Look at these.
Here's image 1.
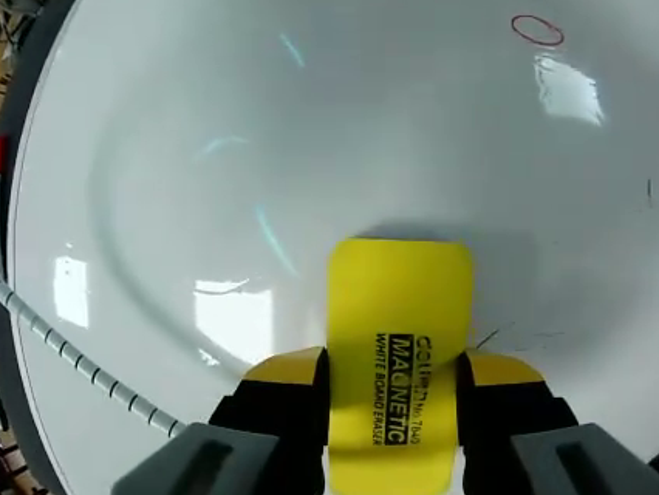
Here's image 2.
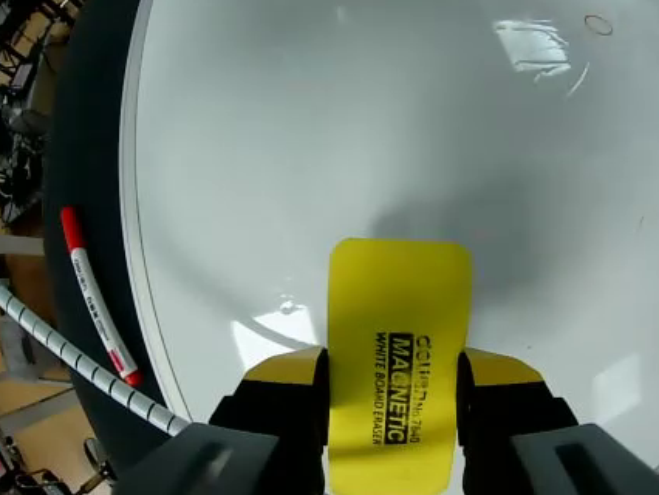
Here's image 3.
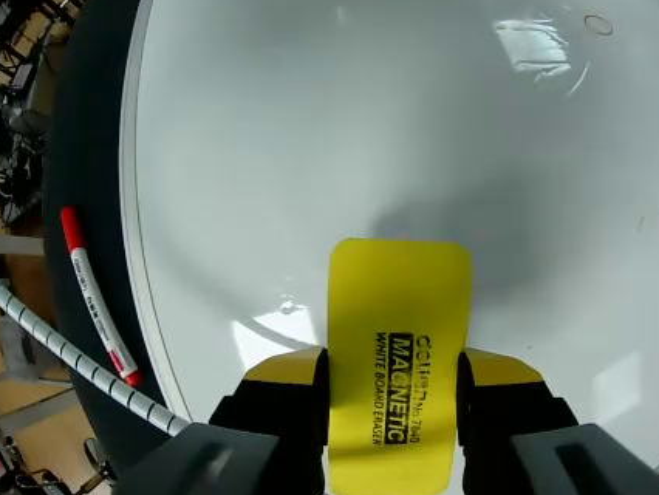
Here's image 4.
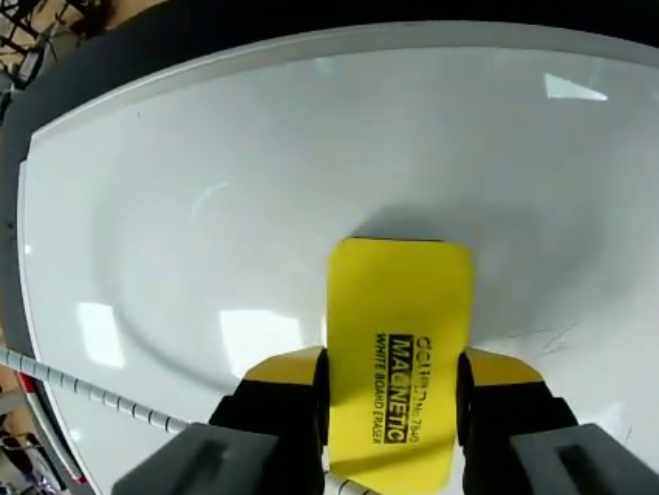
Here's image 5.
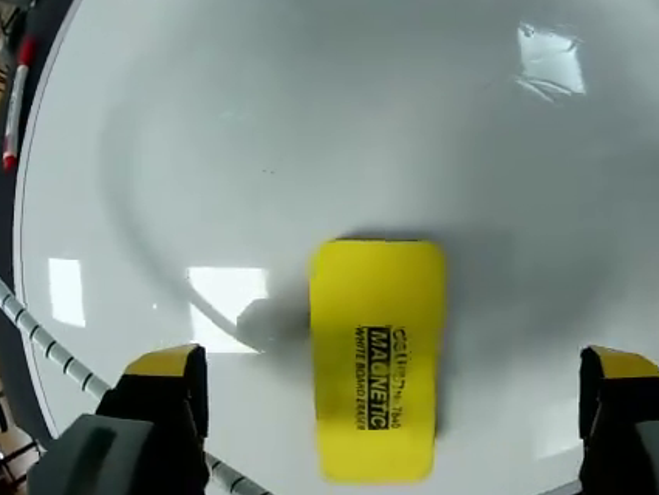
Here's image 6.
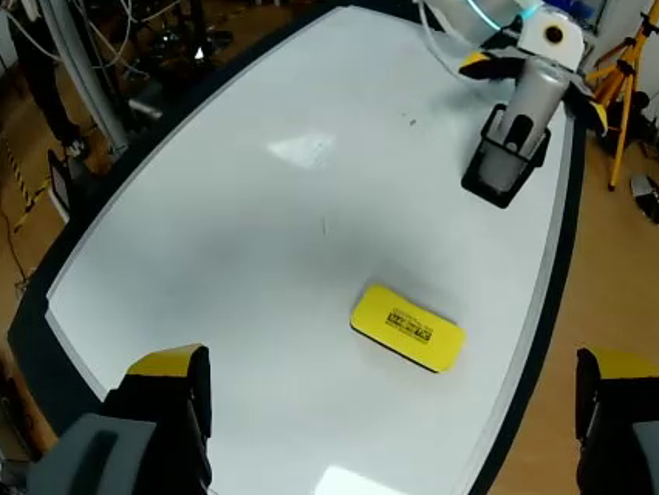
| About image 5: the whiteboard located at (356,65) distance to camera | 14 centimetres |
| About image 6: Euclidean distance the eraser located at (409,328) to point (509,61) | 32 centimetres |
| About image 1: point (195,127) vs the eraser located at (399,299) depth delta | 4 centimetres |
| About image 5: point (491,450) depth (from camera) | 14 centimetres |
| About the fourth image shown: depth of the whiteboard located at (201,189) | 15 centimetres |
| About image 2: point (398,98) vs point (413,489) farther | point (398,98) |
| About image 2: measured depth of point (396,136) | 17 centimetres |
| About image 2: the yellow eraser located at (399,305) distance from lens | 10 centimetres |
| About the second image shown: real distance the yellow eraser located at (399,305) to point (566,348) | 14 centimetres |
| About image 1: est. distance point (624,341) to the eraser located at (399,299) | 13 centimetres |
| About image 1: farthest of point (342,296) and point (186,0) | point (186,0) |
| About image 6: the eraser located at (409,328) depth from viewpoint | 30 centimetres |
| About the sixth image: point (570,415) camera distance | 87 centimetres |
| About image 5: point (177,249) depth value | 15 centimetres |
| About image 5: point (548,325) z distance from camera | 13 centimetres |
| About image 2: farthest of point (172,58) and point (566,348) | point (172,58) |
